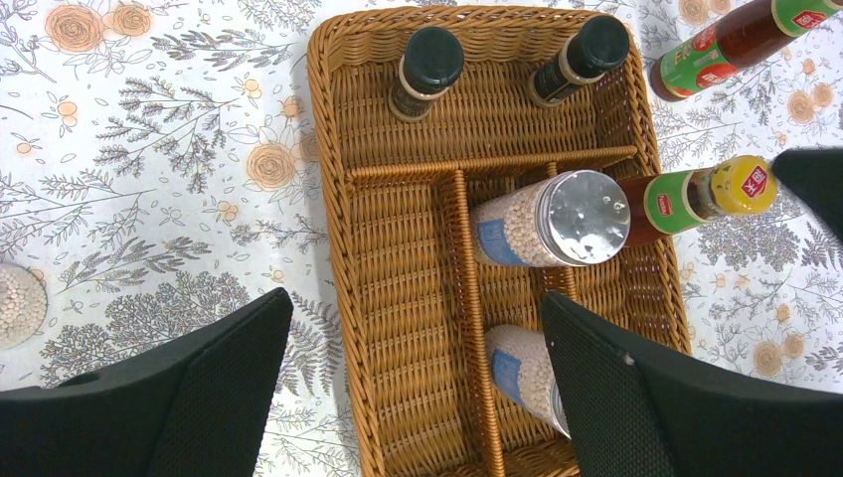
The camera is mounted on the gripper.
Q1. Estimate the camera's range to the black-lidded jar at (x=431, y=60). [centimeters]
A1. 28.3

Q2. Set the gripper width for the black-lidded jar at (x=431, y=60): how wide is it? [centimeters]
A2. 3.8

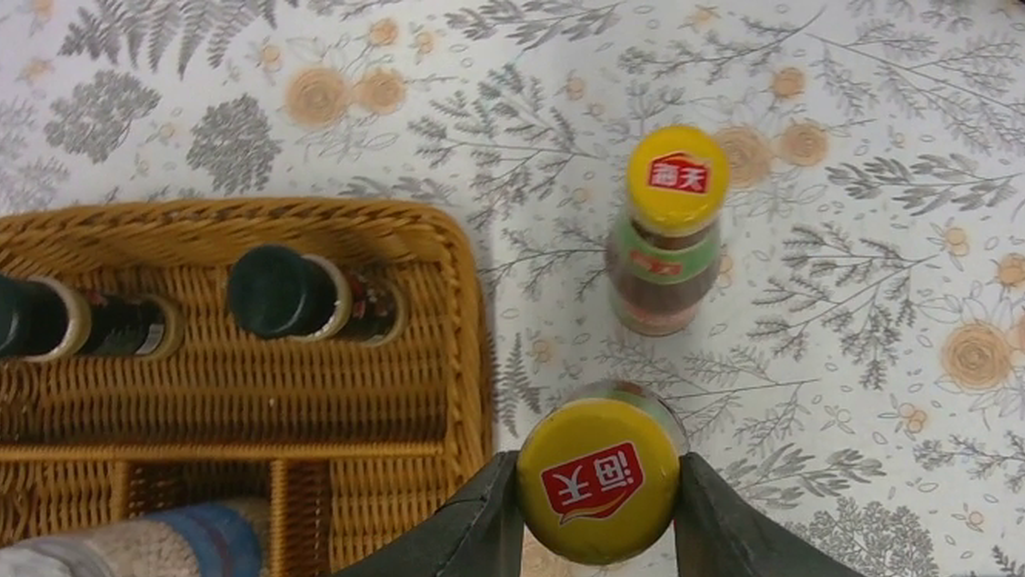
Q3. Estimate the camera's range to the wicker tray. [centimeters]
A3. 39.2

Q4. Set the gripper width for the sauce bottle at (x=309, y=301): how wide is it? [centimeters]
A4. 3.7

